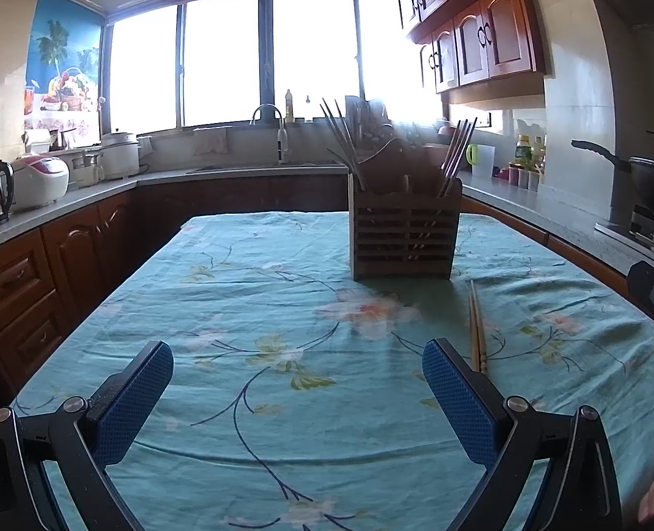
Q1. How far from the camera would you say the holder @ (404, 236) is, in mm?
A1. about 380 mm

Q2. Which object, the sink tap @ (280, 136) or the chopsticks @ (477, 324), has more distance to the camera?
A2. the sink tap

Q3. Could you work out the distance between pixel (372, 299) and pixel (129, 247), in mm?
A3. about 1325 mm

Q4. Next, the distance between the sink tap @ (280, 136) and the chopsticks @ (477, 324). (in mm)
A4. about 1526 mm

